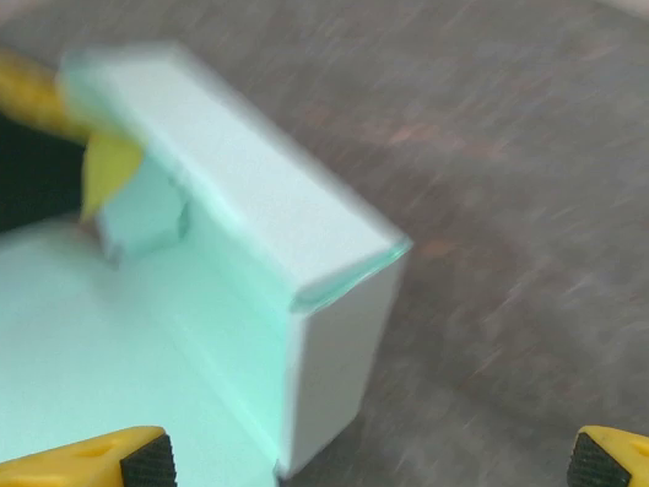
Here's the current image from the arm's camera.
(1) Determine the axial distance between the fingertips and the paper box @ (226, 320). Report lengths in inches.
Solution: About 5.2in.
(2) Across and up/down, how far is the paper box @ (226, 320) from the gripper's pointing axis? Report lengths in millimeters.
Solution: 71mm left, 54mm down.
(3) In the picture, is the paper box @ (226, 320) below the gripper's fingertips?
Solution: No.
